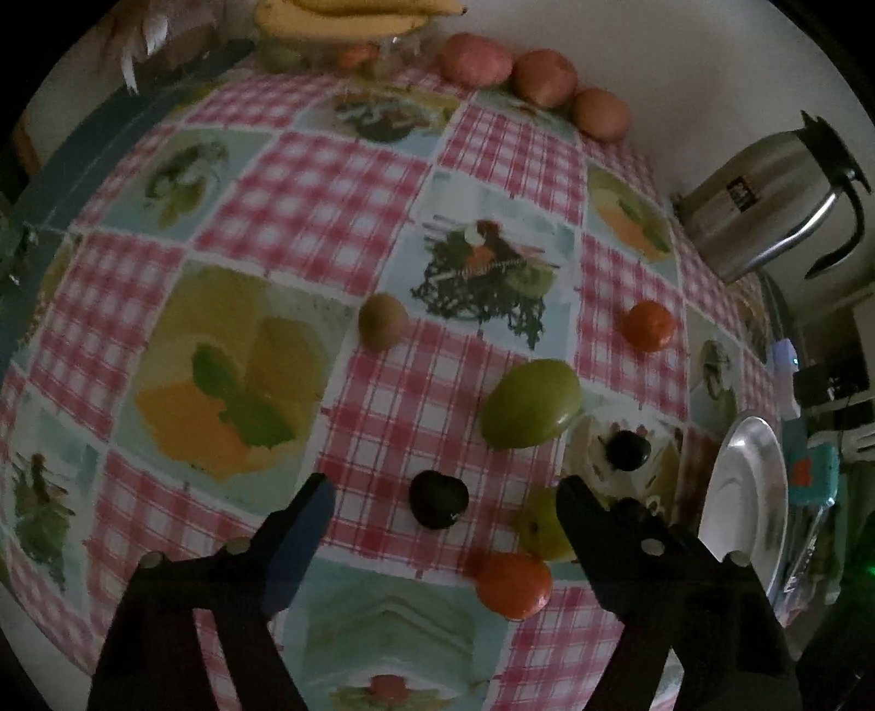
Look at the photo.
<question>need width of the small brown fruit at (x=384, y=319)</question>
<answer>2.4 cm</answer>
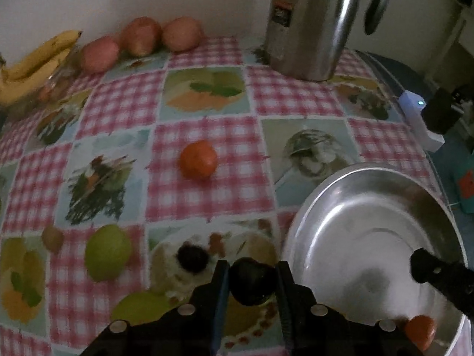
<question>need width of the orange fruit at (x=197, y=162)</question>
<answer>3.6 cm</answer>
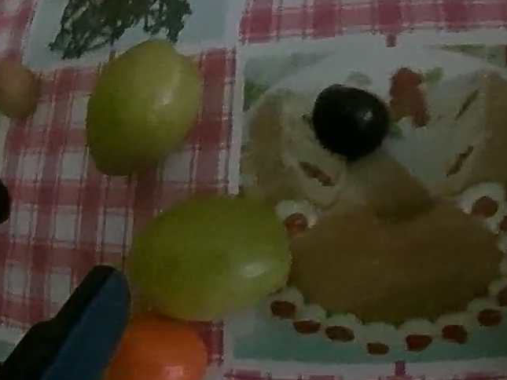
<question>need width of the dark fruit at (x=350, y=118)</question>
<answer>2.6 cm</answer>
